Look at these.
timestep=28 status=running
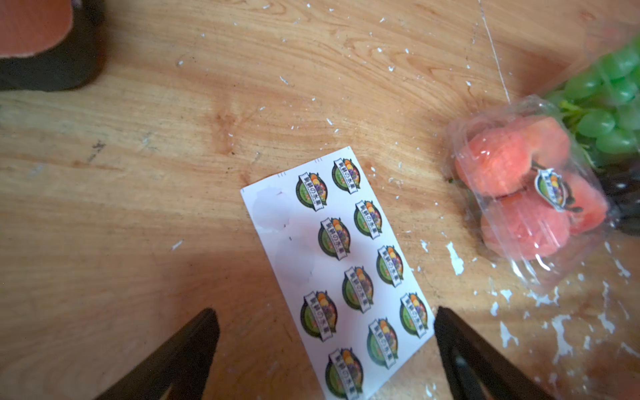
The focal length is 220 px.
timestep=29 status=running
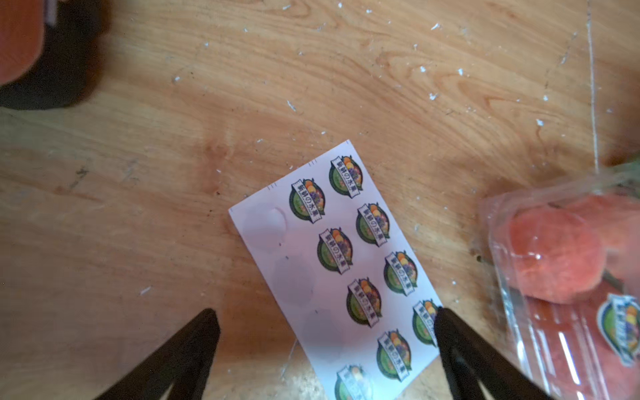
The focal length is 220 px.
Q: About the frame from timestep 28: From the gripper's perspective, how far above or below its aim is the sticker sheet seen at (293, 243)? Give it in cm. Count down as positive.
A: -0.9
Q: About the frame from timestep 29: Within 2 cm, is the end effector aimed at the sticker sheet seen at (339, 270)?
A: yes
